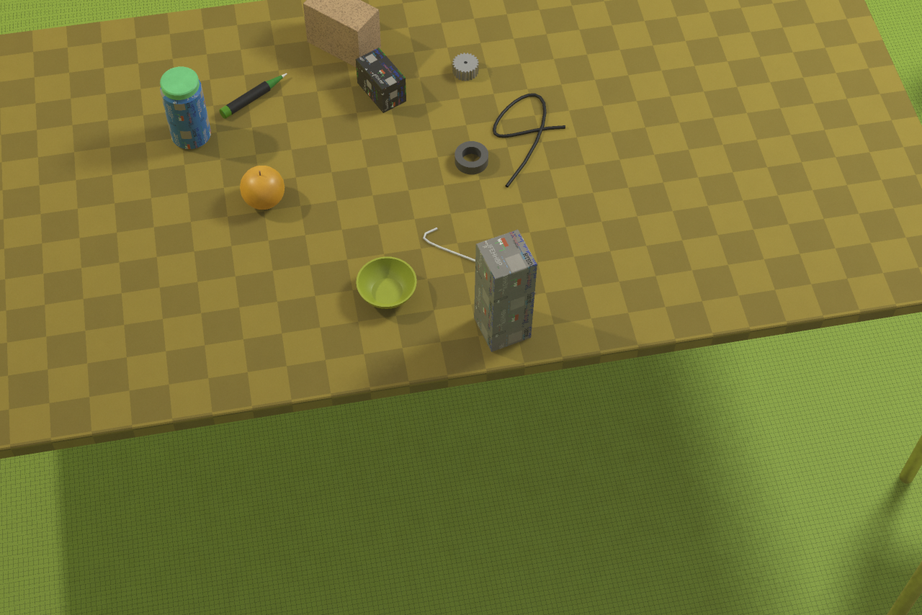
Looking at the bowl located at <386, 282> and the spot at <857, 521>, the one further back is the spot at <857, 521>.
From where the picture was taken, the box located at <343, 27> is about 2.58 metres away.
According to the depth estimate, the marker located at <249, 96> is 2.59 metres from the camera.
